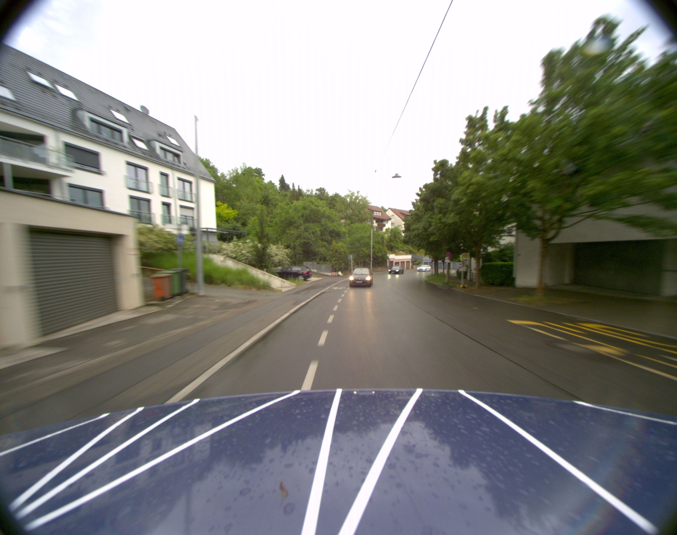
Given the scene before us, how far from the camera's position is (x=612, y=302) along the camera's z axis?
10123 millimetres

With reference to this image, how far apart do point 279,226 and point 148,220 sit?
17915 millimetres

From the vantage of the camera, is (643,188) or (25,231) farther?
(643,188)

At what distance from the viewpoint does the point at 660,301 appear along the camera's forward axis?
9480mm

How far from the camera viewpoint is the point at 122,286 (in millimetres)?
7180

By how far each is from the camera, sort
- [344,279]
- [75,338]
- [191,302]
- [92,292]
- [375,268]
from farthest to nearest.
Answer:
[375,268] > [344,279] > [191,302] > [92,292] > [75,338]

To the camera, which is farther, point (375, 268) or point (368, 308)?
point (375, 268)

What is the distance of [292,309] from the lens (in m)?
9.57

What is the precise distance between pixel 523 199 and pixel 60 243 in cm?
1557

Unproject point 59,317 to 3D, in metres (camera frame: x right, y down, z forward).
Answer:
(-6.35, 1.06, 5.39)

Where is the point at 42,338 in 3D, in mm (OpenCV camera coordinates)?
(-6230, 1442, 4982)

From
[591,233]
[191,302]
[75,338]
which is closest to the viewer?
[75,338]

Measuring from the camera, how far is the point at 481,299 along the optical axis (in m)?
13.0

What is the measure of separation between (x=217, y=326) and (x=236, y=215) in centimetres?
5619

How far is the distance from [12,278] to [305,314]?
6.56 meters

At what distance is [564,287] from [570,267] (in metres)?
1.29

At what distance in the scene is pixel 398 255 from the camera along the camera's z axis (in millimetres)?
66809

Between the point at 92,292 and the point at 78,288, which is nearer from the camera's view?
the point at 78,288

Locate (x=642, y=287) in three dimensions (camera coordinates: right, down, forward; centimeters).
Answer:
(1374, 78, 1080)

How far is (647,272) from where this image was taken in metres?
10.6

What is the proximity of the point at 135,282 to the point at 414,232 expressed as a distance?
73.7ft

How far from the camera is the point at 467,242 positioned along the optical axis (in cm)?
1891

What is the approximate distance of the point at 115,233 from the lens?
6.76 meters
